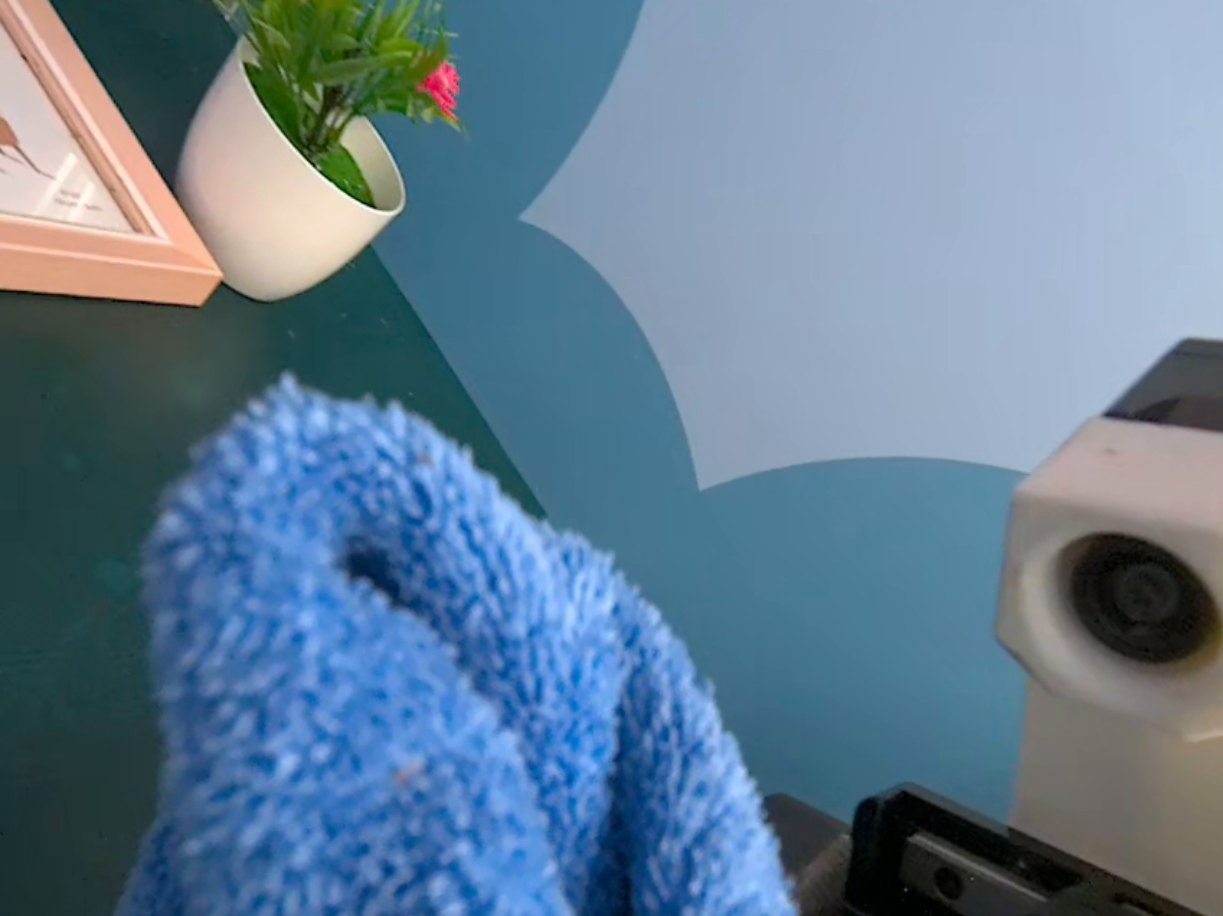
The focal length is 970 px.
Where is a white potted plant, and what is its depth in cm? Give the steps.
Position in the image: (343, 43)
Edges: (224, 64), (457, 96)
Size in pixels = √((457 - 224)² + (96 - 64)²) = 235 px
Actual size ≈ 9.7 cm
Depth = focal length · actual size / size in pixels = 970 · 9.7 / 235 = 40.0 cm
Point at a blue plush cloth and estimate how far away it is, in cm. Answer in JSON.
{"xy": [409, 656], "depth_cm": 6.3}
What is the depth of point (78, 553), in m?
0.323
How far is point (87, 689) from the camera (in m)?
0.301
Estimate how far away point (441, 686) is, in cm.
6.3
